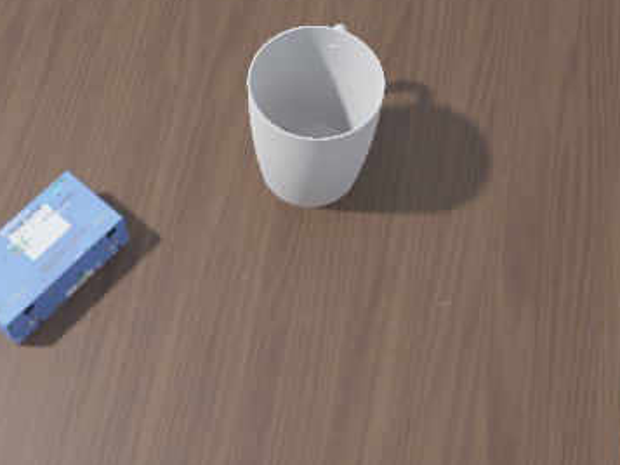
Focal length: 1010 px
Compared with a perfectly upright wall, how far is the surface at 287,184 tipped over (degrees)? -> 7
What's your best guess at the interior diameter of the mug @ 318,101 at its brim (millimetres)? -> 88
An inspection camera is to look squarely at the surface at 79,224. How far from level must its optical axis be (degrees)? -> 90
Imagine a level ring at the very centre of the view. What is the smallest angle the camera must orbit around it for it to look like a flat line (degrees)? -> 64
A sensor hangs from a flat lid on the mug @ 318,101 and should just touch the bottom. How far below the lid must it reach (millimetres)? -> 109
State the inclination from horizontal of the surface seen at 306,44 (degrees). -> 89
